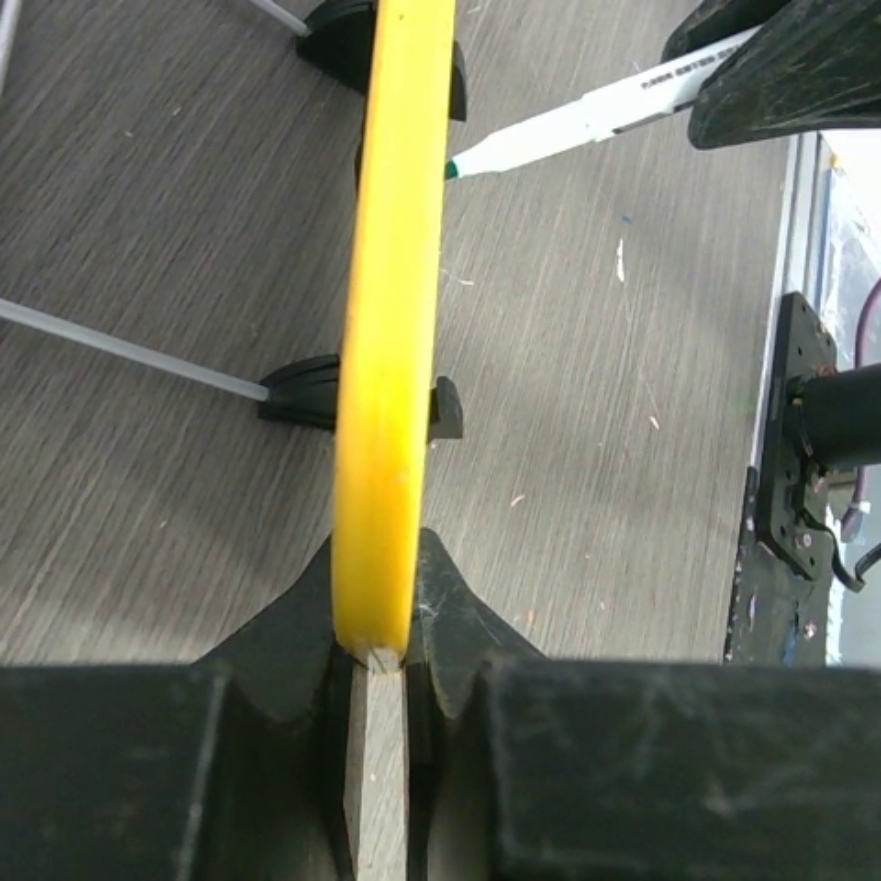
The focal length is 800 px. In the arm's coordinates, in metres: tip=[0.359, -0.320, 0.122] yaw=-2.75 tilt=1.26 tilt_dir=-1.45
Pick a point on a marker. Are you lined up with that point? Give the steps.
Marker: pixel (656, 92)
Going straight down, the gripper lands at: (156, 589)
Error right in the picture: about 0.029 m
Error up in the picture: about 0.084 m
Picture right, in the arm's axes = (cos(yaw), sin(yaw)) = (cos(-2.75), sin(-2.75)) = (-0.924, -0.382)
Picture up, in the arm's axes = (-sin(yaw), cos(yaw)) = (0.382, -0.924)
Move = error right * picture right + error up * picture up = 0.029 * (-0.924, -0.382) + 0.084 * (0.382, -0.924) = (0.005, -0.089) m
Target = tip + move = (0.359, -0.320) + (0.005, -0.089) = (0.364, -0.409) m
Length of the move = sqrt(0.005^2 + (-0.089)^2) = 0.089 m
Lined up (within 0.02 m)? 0.089 >= 0.02, so no
